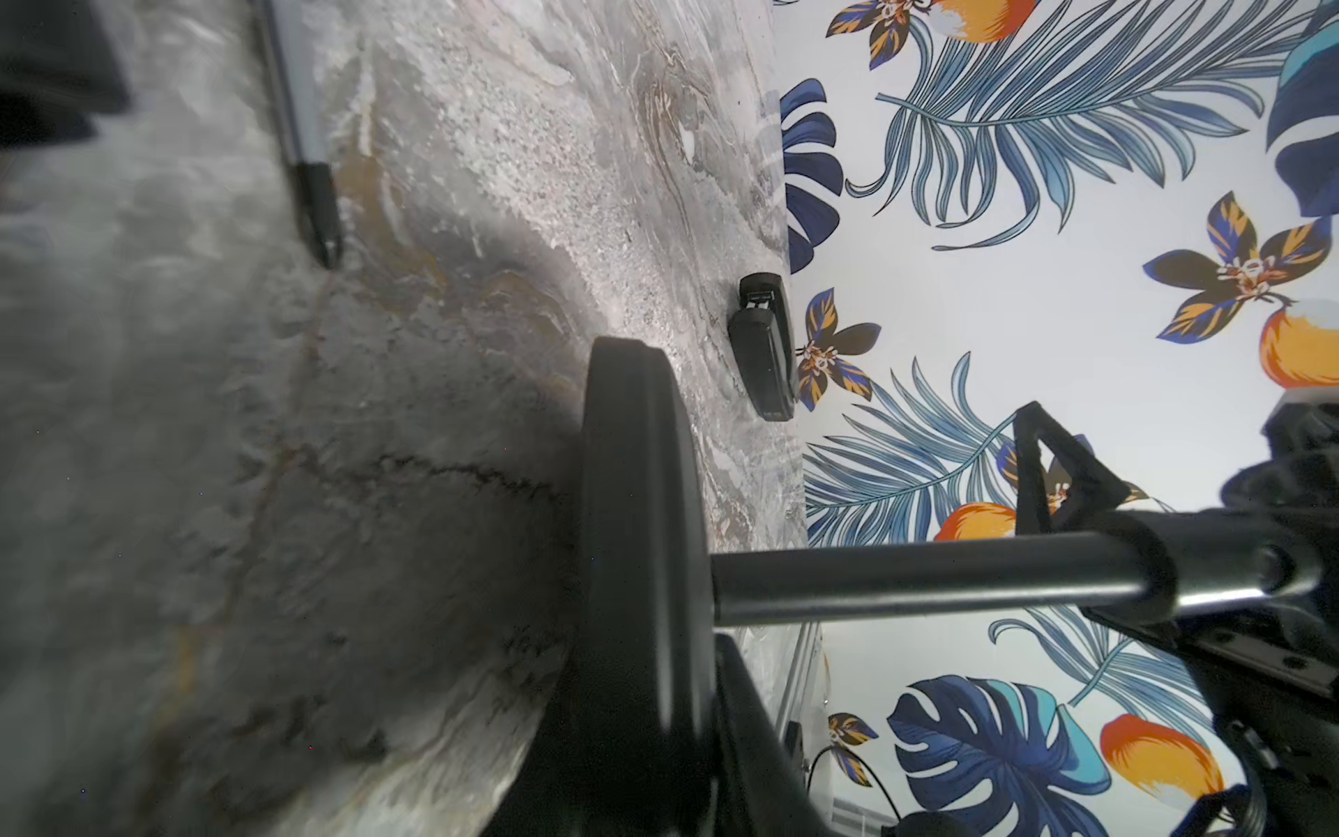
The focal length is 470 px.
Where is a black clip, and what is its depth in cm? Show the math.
Pixel: (761, 347)
Edge pixels: (750, 274), (774, 421)
Size in the image = √((774 - 750)² + (421 - 274)²) = 149 px
Actual size ≈ 10.2 cm
Depth = focal length × actual size / size in the image = 470 × 10.2 / 149 = 32.2 cm
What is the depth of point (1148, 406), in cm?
45.0
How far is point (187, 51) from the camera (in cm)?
6.7
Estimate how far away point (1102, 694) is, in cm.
49.1
